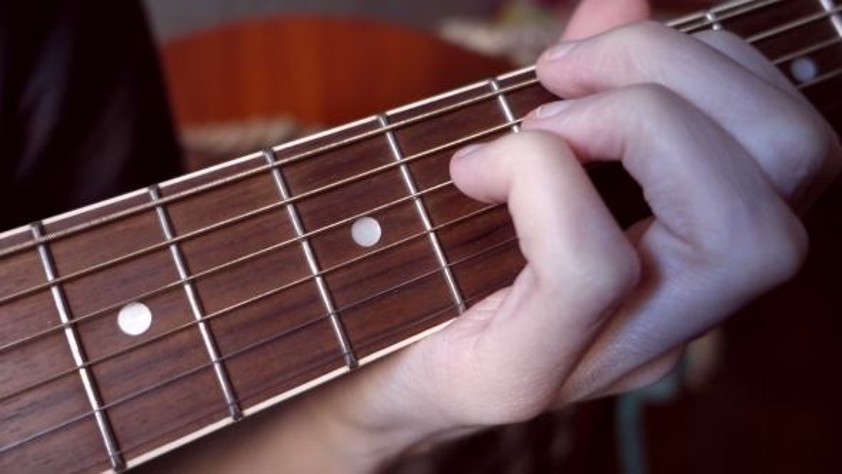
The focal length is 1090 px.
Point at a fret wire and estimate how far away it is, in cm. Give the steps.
Location: (197, 306)
Opposite edges: (151, 186), (237, 417)
Span in pixels = sqrt((237 - 151)^2 + (417 - 186)^2) = 246 px
Real span: about 5.0 cm
Depth = focal length * real span / span in pixels = 1090 * 5.0 / 246 = 22.2 cm
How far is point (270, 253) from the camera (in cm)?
22.6
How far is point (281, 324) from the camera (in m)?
0.225
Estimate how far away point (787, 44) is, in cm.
26.6
